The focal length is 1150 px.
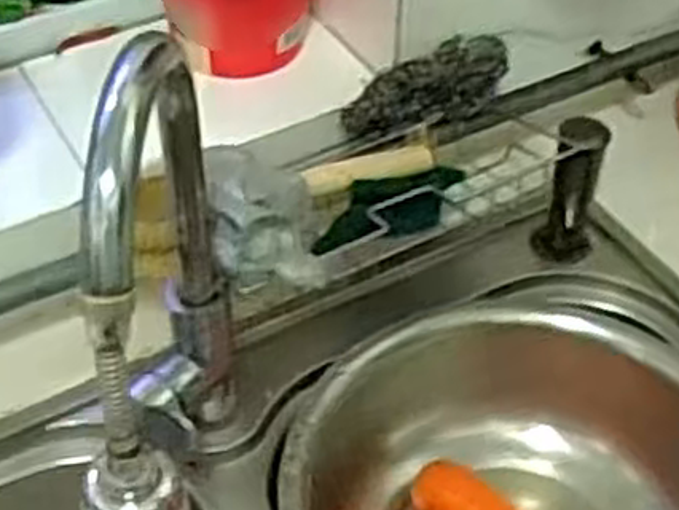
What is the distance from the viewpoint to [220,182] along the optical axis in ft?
2.373

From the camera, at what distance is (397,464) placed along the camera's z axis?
32.62 inches

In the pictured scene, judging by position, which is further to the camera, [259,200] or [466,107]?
[466,107]

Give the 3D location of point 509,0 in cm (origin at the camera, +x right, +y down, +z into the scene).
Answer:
(13.3, -20.0, 90.6)

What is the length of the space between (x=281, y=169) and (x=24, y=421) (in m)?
0.244

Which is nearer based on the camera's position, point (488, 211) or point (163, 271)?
point (163, 271)

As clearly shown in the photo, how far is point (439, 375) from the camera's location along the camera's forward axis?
2.840ft

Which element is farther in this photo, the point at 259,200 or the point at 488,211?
the point at 488,211

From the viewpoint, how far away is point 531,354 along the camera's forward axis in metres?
0.836

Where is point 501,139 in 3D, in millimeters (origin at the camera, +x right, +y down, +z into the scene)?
(124, -89, 886)

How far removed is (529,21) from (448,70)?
127 millimetres

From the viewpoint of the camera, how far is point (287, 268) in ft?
2.280

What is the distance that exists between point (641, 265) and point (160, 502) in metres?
0.448

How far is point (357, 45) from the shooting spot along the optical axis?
3.012 ft

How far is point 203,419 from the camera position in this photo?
77.4cm

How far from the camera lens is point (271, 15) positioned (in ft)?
2.864

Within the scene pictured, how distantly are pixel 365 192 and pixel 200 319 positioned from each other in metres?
0.168

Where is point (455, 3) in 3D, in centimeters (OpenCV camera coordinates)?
(8.8, -19.1, 87.2)

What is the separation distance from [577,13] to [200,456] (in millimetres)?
486

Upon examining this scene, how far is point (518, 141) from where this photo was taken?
879 mm

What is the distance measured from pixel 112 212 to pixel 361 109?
384mm
